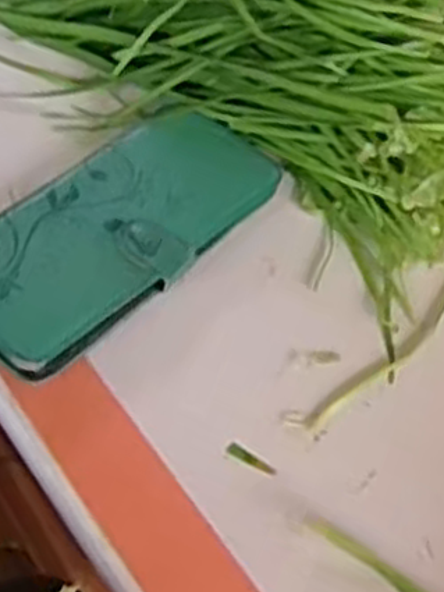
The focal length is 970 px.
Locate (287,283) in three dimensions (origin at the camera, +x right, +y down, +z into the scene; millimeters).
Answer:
(30, -6, 447)

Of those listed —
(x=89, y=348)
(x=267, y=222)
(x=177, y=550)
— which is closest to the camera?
(x=177, y=550)

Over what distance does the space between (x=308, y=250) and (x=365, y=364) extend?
0.066 meters

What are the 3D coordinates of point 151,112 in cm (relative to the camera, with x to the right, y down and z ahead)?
(-3.7, -9.5, 49.7)

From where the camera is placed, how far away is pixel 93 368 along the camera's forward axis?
0.413 m

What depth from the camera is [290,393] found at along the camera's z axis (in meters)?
0.414

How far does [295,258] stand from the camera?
17.95 inches

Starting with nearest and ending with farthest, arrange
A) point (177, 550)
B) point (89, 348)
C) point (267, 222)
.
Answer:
point (177, 550) < point (89, 348) < point (267, 222)

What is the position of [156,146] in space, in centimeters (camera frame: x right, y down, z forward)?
(-3.2, -7.3, 47.0)

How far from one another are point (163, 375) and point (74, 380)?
0.121ft

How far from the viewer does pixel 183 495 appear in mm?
386

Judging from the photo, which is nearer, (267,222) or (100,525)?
(100,525)

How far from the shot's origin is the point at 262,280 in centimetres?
44.7

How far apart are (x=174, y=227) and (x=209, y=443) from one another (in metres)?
0.104

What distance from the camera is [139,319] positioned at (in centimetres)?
42.6

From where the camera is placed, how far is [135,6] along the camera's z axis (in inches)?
19.81

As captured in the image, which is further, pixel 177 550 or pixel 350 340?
pixel 350 340

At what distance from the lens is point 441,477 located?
39.7 cm

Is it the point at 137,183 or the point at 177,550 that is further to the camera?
the point at 137,183

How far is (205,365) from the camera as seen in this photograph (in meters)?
0.420

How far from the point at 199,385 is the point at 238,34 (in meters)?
0.182

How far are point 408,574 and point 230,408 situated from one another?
95 millimetres
